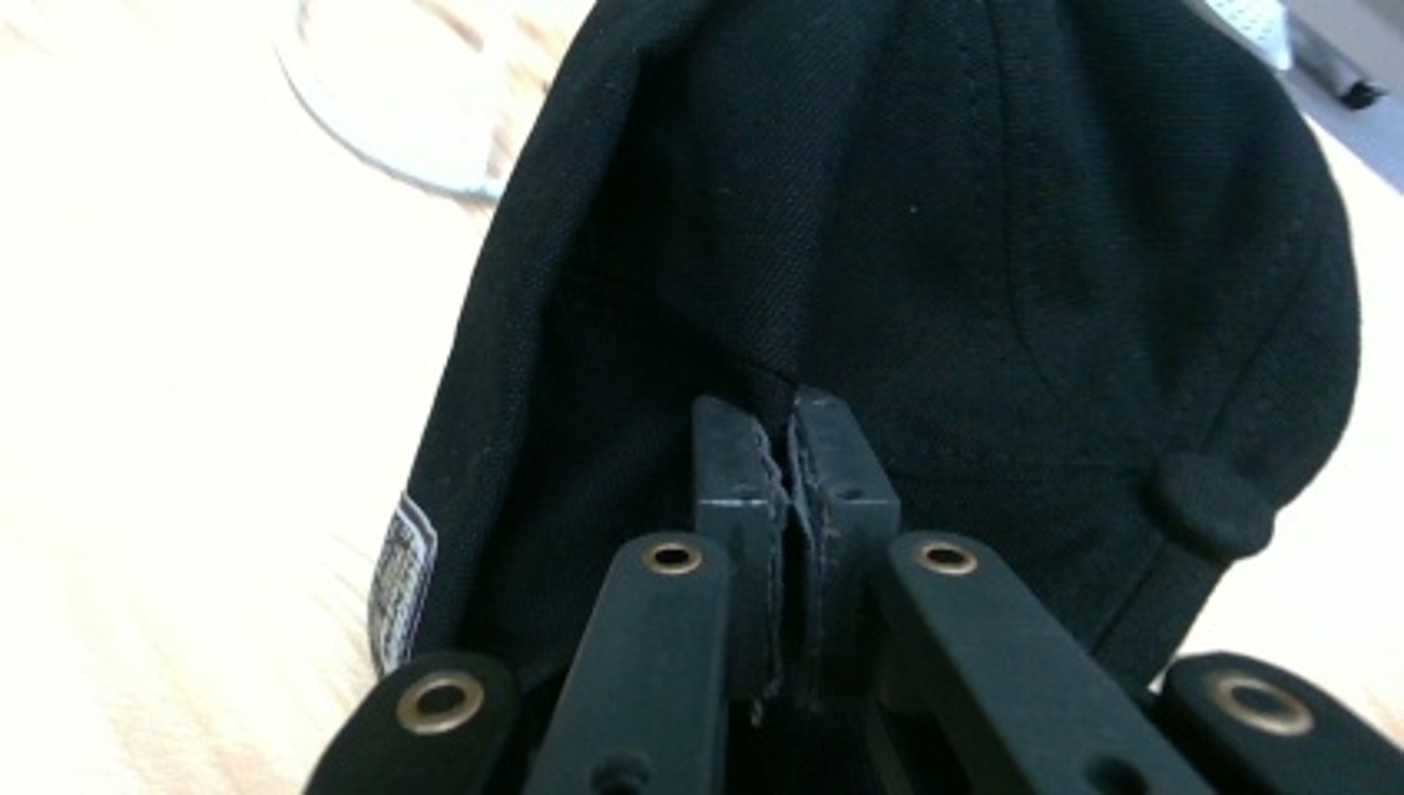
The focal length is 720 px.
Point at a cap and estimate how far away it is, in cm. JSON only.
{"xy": [928, 216], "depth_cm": 12.8}
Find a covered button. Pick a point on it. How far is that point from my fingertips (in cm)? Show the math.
Where the fingertips would meet: at (757, 439), depth: about 11.2 cm
Covered button: at (1213, 505), depth: about 14.6 cm
Ahead = object depth - fingertip depth = 14.6 - 11.2 = 3.4 cm
Right of the fingertips: about 9.6 cm
Down from the fingertips: about 1.6 cm
Total distance = sqrt(ahead^2 + right^2 + down^2) = sqrt(3.4^2 + 9.6^2 + 1.6^2) = 10.3 cm
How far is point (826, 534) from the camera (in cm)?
7.9
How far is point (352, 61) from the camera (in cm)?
22.5
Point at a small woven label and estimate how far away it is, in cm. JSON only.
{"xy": [399, 581], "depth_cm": 12.1}
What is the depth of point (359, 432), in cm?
17.6
